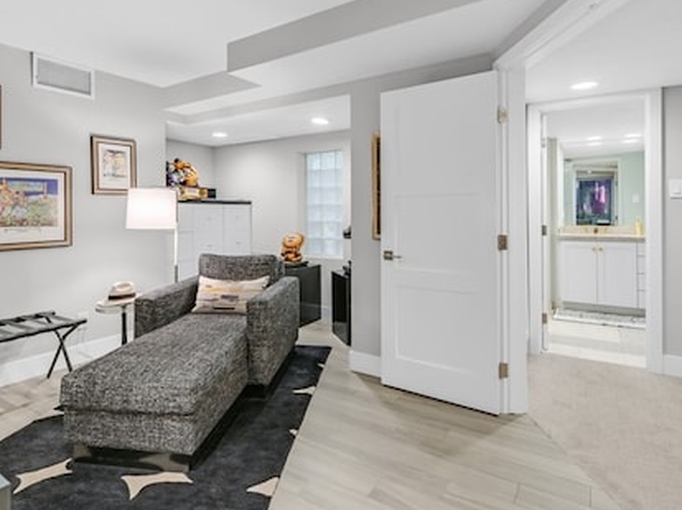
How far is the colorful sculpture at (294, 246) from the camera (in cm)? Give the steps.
Opposite edges: (292, 233), (292, 265)
Real span ≈ 35.9 cm
Span in pixels = 265 − 233 = 32 px
Focal length ≈ 420 px
Depth = focal length × real span / span in pixels = 420 × 35.9 / 32 = 471.2 cm
